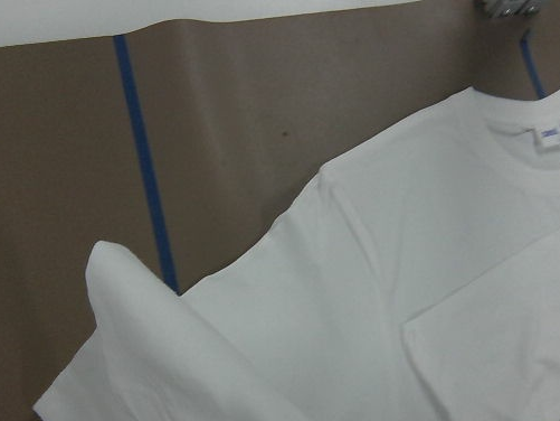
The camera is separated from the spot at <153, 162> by 421 mm.
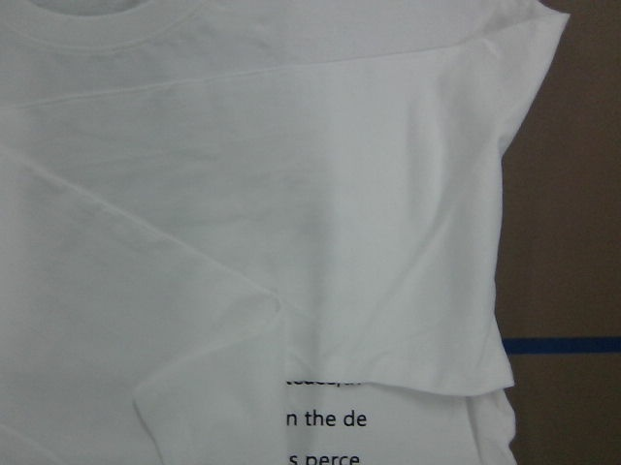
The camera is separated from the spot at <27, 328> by 254 mm.
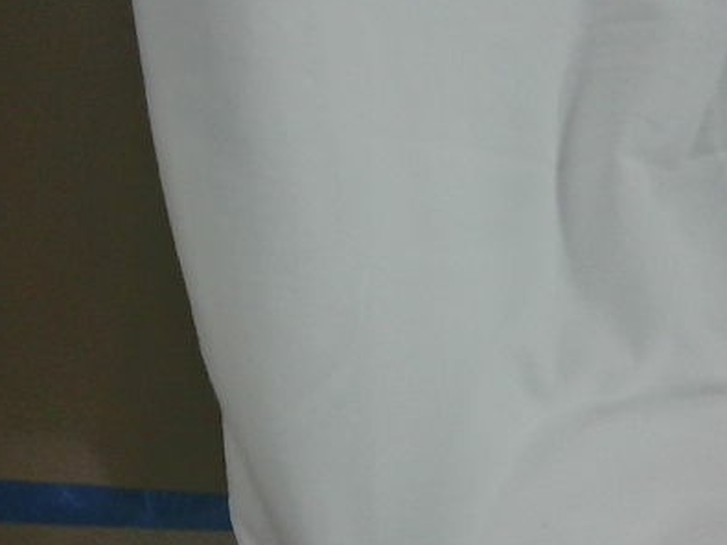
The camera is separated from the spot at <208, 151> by 159 mm.
